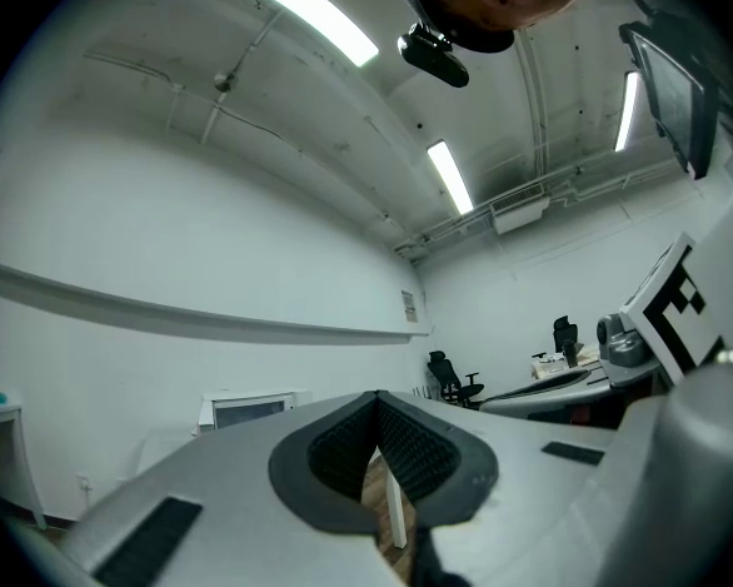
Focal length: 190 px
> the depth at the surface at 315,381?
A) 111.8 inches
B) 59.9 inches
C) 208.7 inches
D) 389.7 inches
B)
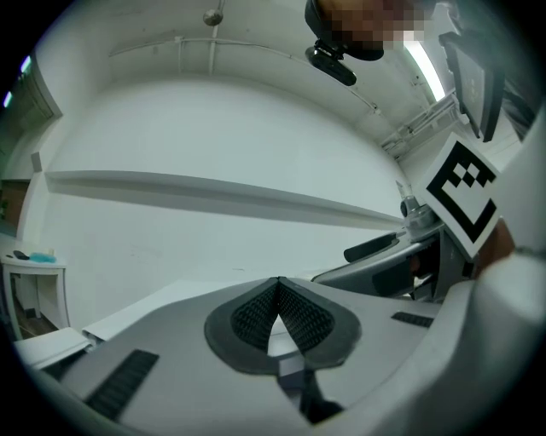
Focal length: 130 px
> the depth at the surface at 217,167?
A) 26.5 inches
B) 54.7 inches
A)
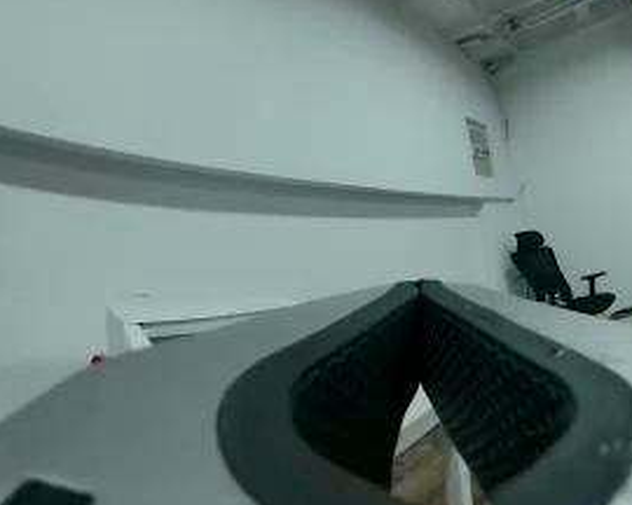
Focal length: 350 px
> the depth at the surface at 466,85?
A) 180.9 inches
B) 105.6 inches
B)
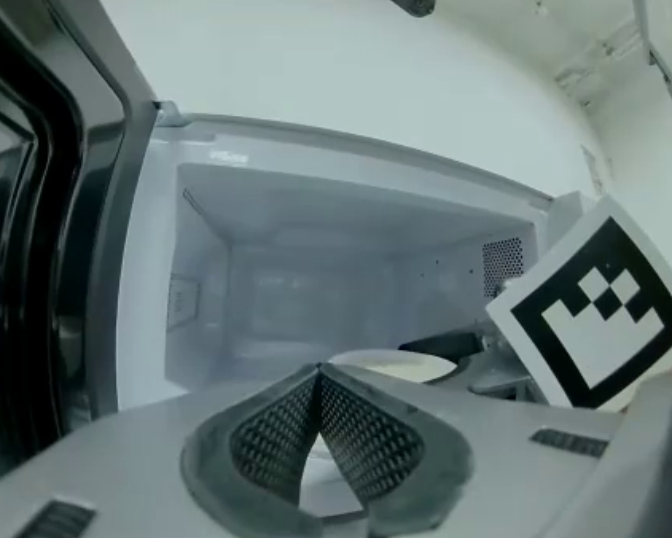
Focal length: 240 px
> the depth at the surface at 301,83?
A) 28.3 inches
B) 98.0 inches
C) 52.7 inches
A)
